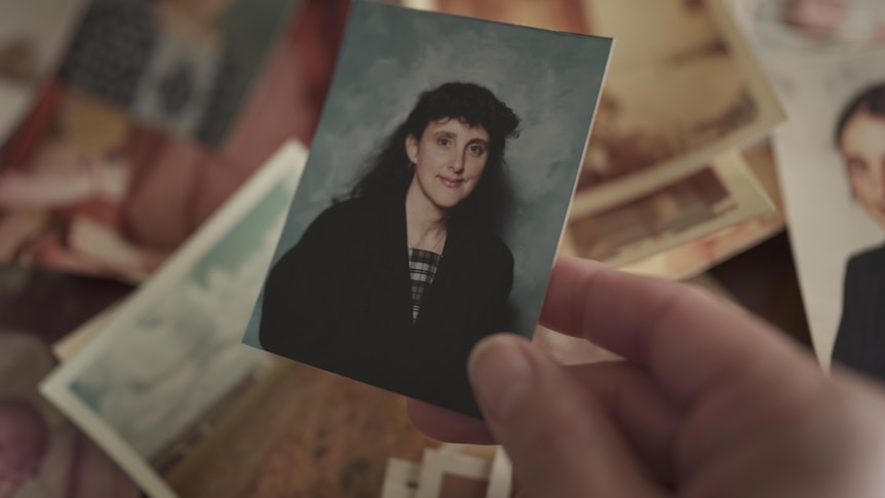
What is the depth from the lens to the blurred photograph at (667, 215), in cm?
21.2
